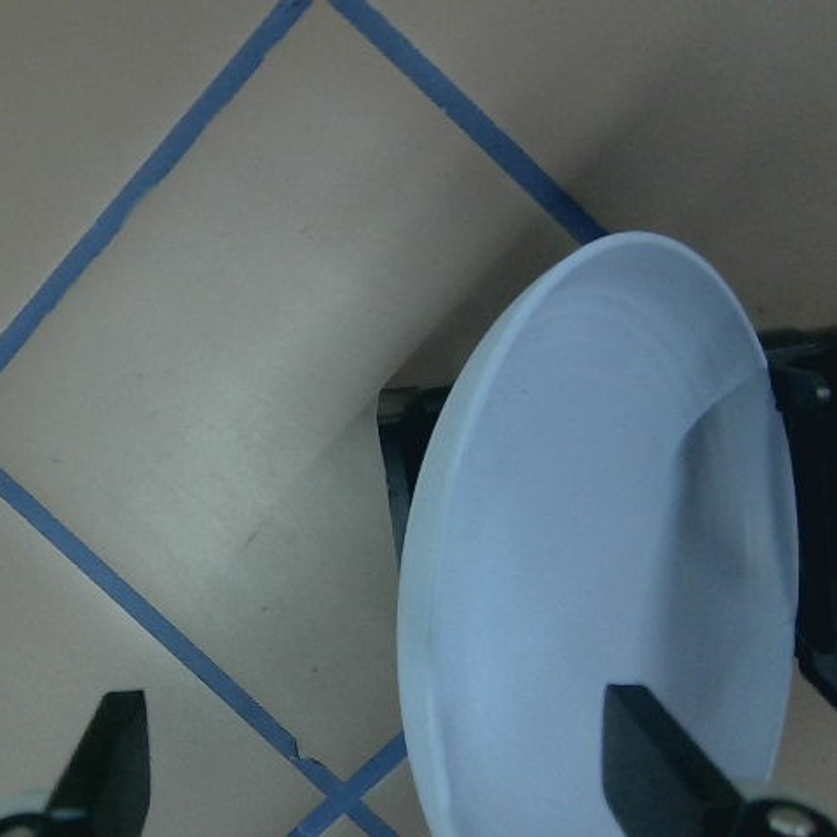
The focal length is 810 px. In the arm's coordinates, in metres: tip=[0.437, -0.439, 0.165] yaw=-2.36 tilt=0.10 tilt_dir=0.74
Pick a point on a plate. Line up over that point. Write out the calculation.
Plate: at (600, 539)
Spot straight below the gripper: (381, 515)
Gap right in the image ≈ 0.067 m
Gap up in the image ≈ 0.011 m (measured parallel to the ground, though from here the point appears below the landing spot)
Image right, in the arm's axes = (cos(yaw), sin(yaw)) = (cos(-2.36), sin(-2.36)) = (-0.710, -0.704)
Image up, in the arm's axes = (-sin(yaw), cos(yaw)) = (0.704, -0.710)
Move = gap right * image right + gap up * image up = 0.067 * (-0.710, -0.704) + 0.011 * (0.704, -0.710) = (-0.040, -0.055) m
Goal = tip + move = (0.437, -0.439) + (-0.040, -0.055) = (0.397, -0.494) m
Length of the move = sqrt((-0.040)^2 + (-0.055)^2) = 0.068 m
Lined up before the move (within 0.02 m)? 0.068 >= 0.02, so no
